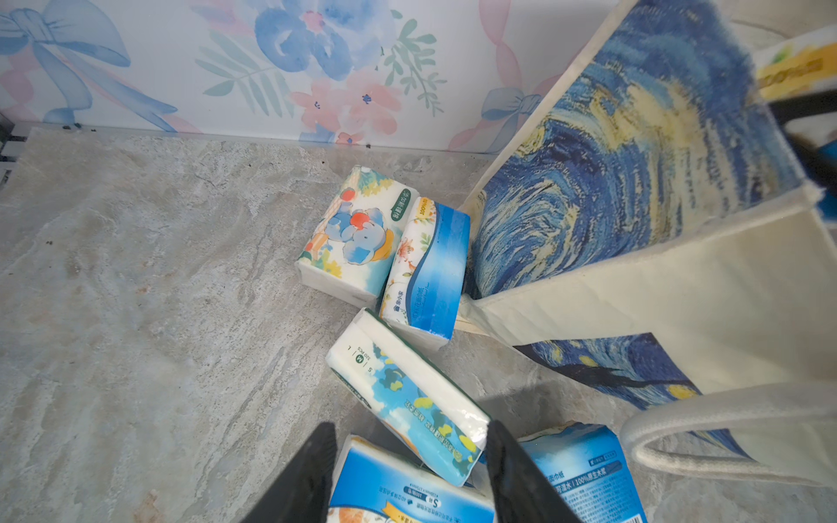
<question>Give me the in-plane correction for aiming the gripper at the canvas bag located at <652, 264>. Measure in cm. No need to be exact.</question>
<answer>right: 12, up: 2</answer>
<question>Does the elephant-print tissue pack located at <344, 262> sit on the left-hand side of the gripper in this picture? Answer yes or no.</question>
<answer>Yes</answer>
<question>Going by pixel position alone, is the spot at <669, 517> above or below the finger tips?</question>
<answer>Below</answer>
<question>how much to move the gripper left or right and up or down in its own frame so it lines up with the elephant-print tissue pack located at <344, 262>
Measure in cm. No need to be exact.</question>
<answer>left: 7, down: 4</answer>
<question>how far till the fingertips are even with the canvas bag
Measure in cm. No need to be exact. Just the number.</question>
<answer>7</answer>
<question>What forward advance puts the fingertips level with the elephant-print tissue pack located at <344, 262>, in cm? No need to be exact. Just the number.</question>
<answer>21</answer>
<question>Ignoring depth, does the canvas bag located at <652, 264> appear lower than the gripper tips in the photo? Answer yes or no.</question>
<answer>No</answer>
